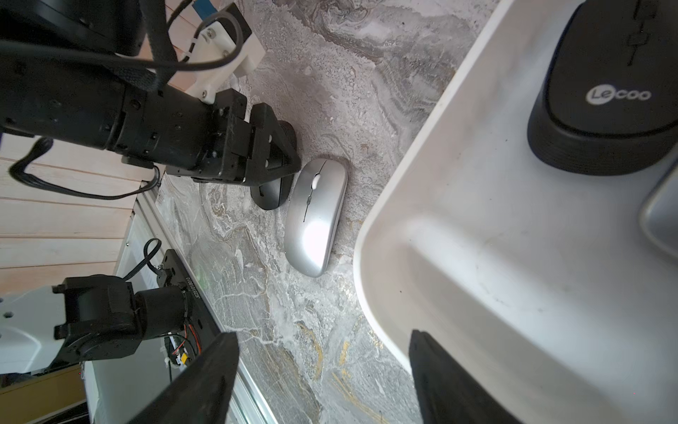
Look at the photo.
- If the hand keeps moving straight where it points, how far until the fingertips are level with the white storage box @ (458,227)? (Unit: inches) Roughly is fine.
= 3
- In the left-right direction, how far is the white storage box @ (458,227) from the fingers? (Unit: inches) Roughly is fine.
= right by 4
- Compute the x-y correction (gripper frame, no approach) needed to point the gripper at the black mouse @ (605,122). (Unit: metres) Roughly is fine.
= right by 0.14, then up by 0.07
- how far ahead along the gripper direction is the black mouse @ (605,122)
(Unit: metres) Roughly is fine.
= 0.06
